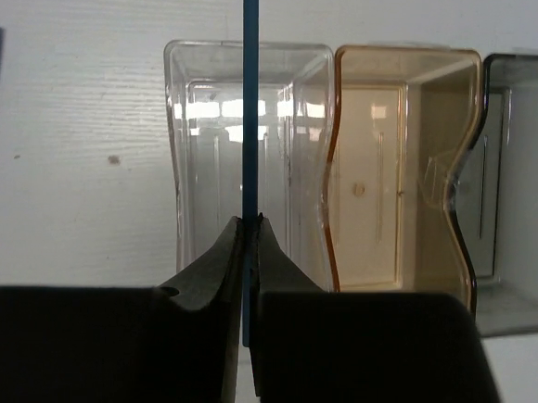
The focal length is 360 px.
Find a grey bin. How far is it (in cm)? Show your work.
Location: (525, 65)
Edge pixels: (507, 55), (507, 334)
Apparent span = 334 - 55 = 279 px
Physical span ≈ 16.0 cm
Distance from the camera = focal length · physical span / apparent span = 360 · 16.0 / 279 = 20.6 cm
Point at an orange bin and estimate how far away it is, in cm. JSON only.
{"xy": [405, 52], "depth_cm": 18.1}
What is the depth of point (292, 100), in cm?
23.8
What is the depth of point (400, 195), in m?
0.258
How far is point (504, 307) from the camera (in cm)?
24.9
